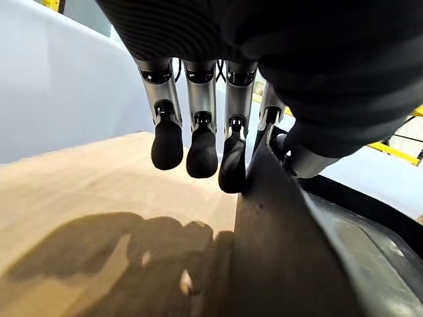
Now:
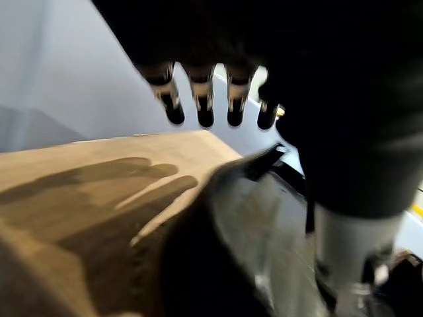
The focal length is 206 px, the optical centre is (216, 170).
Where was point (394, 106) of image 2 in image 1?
on the gripper
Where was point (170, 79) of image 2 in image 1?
moved
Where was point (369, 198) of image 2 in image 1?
on the gripper
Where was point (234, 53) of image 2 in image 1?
on the gripper
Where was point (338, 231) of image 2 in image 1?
on the gripper
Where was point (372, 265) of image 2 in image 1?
on the gripper
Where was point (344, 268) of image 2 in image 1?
on the gripper
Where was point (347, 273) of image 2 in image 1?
on the gripper
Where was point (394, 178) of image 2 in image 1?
on the gripper
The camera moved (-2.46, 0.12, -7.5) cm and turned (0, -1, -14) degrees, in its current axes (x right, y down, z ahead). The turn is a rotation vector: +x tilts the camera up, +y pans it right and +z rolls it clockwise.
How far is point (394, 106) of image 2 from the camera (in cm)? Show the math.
Match in image 1: it moves with the camera, so can't triangulate
Depth by eye: about 4.9 cm
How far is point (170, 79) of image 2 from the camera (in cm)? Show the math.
Match in image 1: it moved, so can't triangulate
Depth by eye: about 12.2 cm
